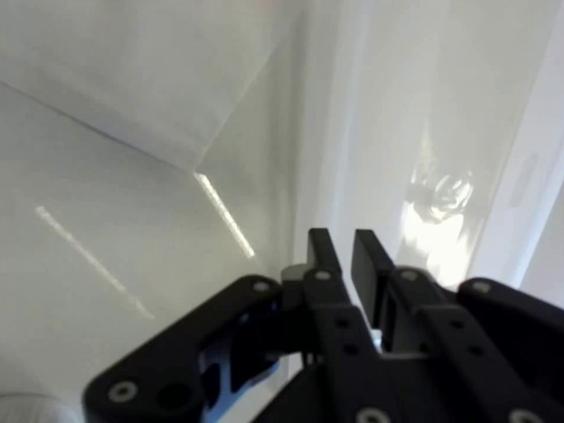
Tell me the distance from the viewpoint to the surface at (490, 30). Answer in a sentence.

It's roughly 7.6 in from the lens.

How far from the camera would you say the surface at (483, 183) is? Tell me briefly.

Close to 9.3 in.

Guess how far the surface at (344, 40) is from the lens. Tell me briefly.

Looks like 6.6 in.

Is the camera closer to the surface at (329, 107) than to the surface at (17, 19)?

no

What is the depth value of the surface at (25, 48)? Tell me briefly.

5.1 in.

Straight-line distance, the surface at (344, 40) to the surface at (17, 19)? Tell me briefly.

Approximately 4.4 in.

